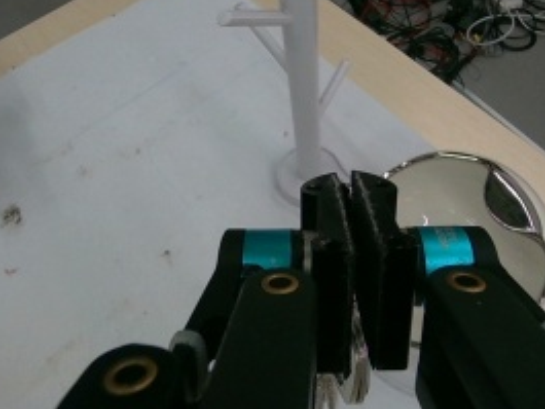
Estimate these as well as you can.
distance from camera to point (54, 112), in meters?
0.479 m
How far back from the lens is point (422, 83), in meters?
0.457 m
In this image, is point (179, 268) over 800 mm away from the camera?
no
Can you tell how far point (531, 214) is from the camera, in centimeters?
24.5 cm
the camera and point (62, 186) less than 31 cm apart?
no
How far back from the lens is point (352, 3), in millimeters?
1339 mm
